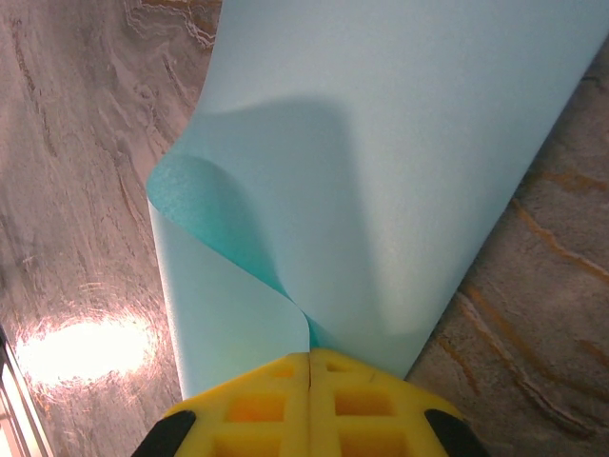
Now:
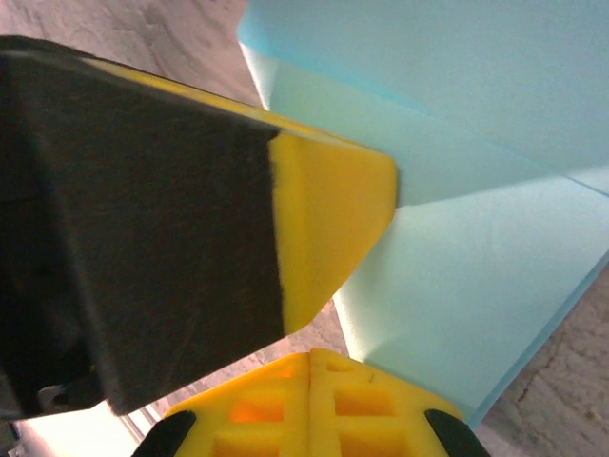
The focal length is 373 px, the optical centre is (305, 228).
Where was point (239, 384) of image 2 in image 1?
on the gripper
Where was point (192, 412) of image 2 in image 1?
on the gripper
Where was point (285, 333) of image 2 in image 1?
moved
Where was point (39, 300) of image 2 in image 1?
out of view
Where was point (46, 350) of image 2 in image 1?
out of view
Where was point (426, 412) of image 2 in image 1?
on the gripper
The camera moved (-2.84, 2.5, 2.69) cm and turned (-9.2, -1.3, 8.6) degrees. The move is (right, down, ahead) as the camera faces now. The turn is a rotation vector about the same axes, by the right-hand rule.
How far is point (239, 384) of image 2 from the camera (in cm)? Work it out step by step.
In image 1: it moves with the camera, so can't triangulate
Depth: about 7.4 cm
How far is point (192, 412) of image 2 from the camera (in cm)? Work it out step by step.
In image 1: it moves with the camera, so can't triangulate
Depth: about 6.4 cm
